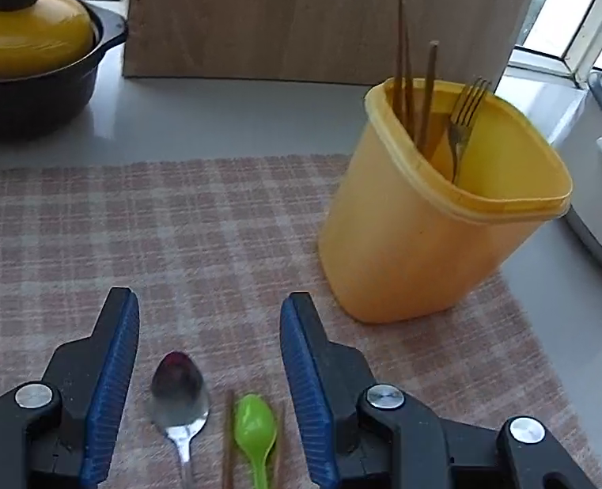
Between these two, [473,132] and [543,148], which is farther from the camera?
[473,132]

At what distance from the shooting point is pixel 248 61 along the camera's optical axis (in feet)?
1.610

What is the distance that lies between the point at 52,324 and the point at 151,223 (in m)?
0.108

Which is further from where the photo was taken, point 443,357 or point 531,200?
point 443,357

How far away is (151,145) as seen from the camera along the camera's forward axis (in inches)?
15.60

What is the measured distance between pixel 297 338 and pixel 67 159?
32.1 centimetres

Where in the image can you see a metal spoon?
[185, 441]

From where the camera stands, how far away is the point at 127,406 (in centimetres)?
25.7

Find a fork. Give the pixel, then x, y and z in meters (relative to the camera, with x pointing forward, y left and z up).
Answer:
(463, 125), at (0.347, -0.126, 0.085)

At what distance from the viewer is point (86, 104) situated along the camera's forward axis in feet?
1.251

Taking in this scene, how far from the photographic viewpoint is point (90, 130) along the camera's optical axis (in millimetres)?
383

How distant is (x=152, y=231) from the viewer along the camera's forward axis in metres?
0.338

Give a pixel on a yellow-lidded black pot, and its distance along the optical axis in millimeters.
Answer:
(11, 62), 285 millimeters

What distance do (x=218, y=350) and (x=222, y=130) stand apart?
0.731 feet

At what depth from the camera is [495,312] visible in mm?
403

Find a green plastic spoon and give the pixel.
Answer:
(262,481)

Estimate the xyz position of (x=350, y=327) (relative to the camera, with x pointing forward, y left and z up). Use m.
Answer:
(0.345, -0.036, -0.060)

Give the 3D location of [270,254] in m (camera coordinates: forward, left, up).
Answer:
(0.364, 0.022, -0.007)

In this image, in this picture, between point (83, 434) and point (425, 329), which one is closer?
point (83, 434)

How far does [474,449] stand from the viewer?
0.263 feet

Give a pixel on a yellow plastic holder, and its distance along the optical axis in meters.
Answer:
(430, 208), 0.254 meters

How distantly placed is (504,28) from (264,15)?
0.375m
